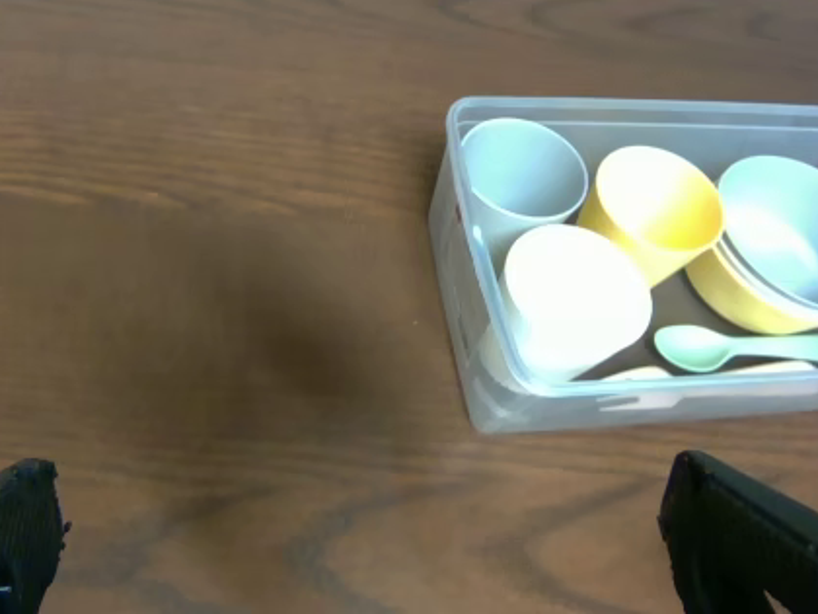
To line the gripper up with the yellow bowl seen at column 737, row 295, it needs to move 9.5 in to the right.
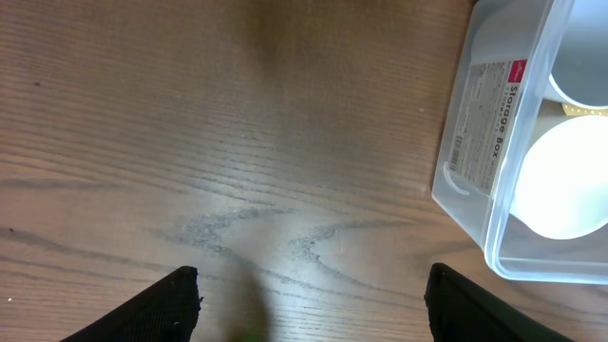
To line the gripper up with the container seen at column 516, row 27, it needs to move 4.9 in to the right.
